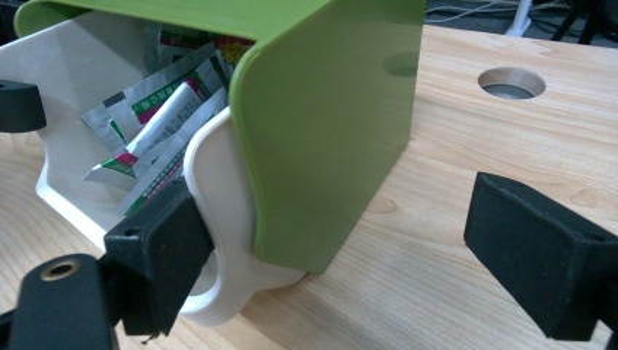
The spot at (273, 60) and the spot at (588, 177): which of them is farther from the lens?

spot at (588, 177)

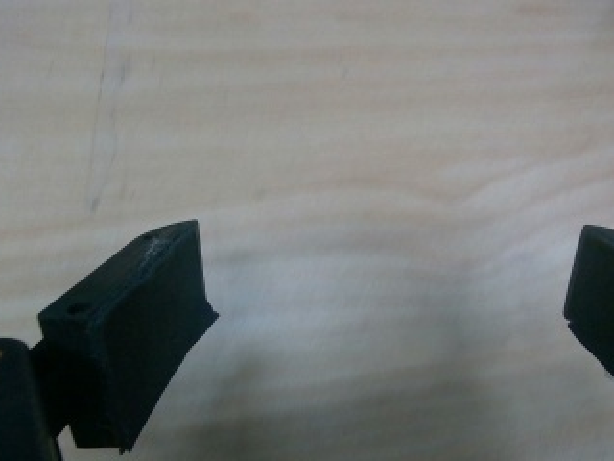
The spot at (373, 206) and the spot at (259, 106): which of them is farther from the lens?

spot at (259, 106)

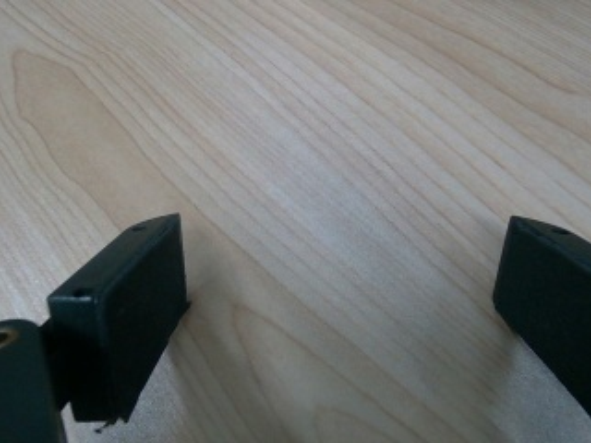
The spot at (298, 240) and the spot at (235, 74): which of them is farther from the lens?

spot at (235, 74)

